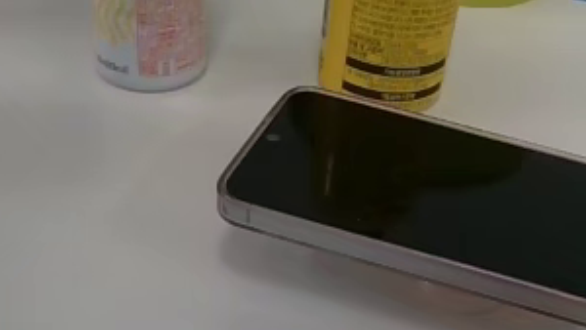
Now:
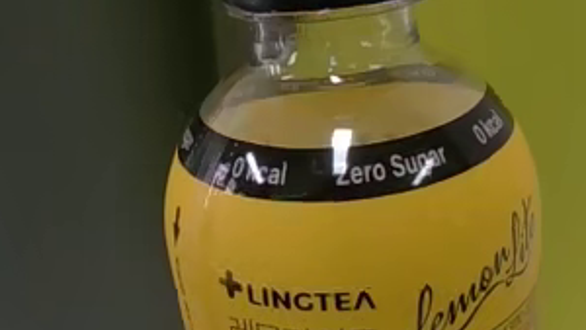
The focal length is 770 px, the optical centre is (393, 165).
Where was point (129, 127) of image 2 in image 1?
out of view
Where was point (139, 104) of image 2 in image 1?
out of view
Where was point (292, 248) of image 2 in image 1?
out of view
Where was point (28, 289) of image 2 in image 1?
out of view
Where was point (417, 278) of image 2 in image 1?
out of view
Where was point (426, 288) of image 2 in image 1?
out of view
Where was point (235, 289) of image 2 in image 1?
out of view
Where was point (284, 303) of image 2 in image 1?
out of view
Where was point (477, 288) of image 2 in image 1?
out of view
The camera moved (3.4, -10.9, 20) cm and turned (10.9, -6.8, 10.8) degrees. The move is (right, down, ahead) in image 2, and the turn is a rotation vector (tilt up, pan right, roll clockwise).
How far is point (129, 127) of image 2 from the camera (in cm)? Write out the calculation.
In image 1: out of view, so can't triangulate
Depth by eye ≈ 29.8 cm
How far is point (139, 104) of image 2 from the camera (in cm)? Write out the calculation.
In image 1: out of view, so can't triangulate
Depth by eye ≈ 29.8 cm
